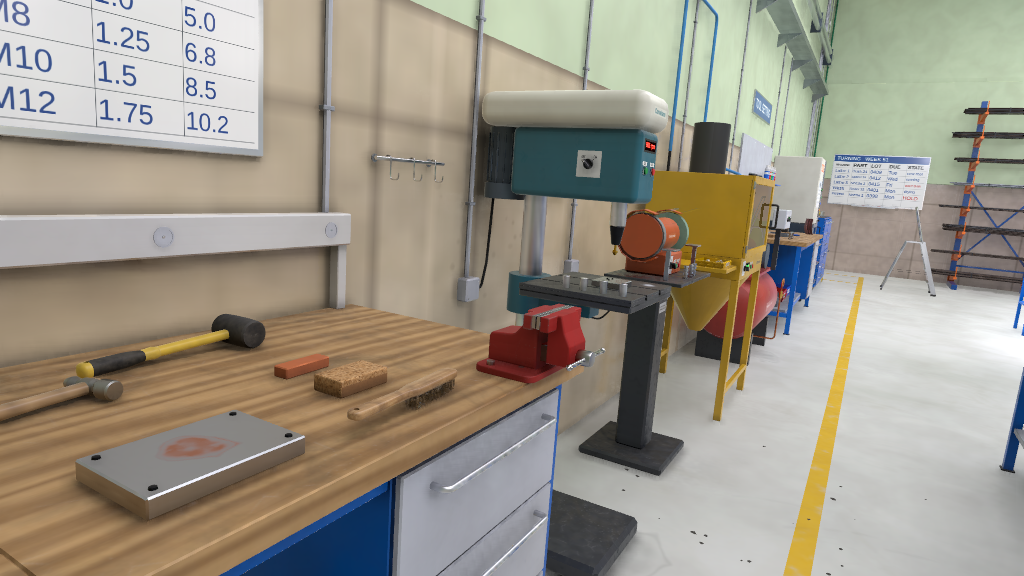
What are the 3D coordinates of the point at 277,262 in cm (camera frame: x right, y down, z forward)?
(-56.0, -6.1, 146.9)

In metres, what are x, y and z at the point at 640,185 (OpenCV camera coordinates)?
(0.386, -0.308, 1.850)

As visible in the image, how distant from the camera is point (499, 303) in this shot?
240.1 cm

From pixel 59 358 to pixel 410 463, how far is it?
702 millimetres

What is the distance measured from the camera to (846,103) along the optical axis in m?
11.412

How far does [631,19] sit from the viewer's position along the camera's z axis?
3128 millimetres

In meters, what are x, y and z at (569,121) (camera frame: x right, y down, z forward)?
(0.176, -0.510, 1.884)

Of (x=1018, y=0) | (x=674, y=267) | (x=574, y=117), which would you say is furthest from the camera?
(x=1018, y=0)

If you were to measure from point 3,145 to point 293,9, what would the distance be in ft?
2.186

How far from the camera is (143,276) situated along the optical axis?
1201 millimetres

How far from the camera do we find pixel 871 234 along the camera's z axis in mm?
11473

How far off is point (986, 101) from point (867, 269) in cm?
328.2

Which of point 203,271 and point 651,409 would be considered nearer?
point 203,271

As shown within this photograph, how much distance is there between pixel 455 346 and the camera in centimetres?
133.4

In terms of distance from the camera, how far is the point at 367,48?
161.6 centimetres

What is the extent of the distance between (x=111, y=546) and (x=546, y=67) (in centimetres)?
224.2

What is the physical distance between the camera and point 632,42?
10.447ft

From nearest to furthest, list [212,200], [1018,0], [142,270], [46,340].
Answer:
[46,340]
[142,270]
[212,200]
[1018,0]

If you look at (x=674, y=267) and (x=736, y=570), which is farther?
(x=674, y=267)

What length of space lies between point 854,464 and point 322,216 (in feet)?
9.223

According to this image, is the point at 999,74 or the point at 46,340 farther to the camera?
the point at 999,74

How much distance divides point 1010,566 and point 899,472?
740mm

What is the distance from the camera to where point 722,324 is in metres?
4.533
